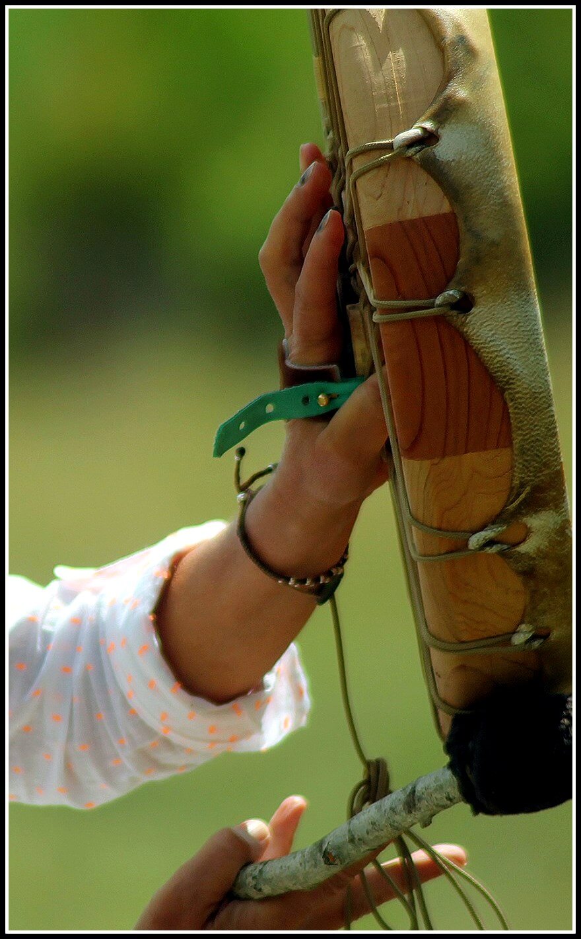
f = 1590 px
What depth does the camera see the wooden stick at? A rough figure will do. Spell it out.
=> One thousand ten millimetres.
Tell me which of the surface at (543, 761) and the beaded bracelet is more distant from the lens.
=> The beaded bracelet.
The hanging cord at (379, 791) or the white sleeve, farther from camera?
=> The white sleeve.
Would you say the surface at (334, 306) lies more than 2000 millimetres from where the camera is?
=> No.
Let me know the depth of the surface at (568, 696). A rough figure will do. Spell it out.
=> Nine hundred fifty-five millimetres.
How far off is the surface at (498, 446) from whoever took this picture? A rough figure will do. Spell it out.
=> Nine hundred forty-seven millimetres.
